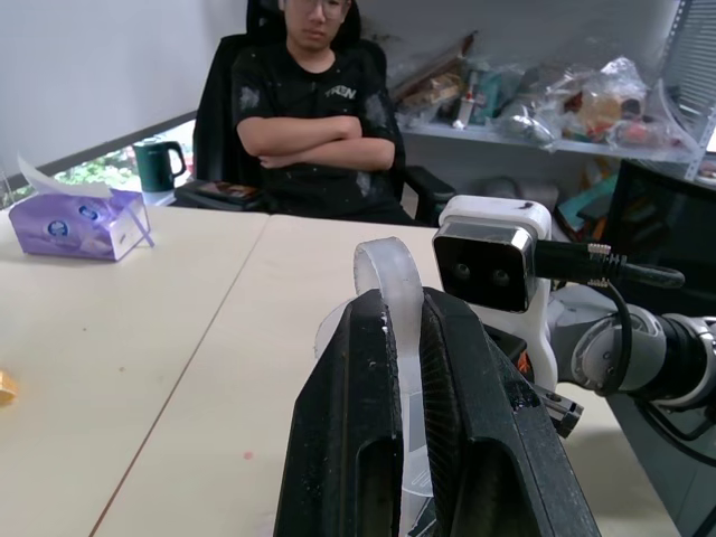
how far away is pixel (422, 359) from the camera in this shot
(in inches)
3 inches
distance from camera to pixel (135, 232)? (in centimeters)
58 centimeters
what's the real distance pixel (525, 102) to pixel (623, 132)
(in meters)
0.32 meters
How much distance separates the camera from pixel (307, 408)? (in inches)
3 inches
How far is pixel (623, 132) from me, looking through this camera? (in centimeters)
137 centimeters
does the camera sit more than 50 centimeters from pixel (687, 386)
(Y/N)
N
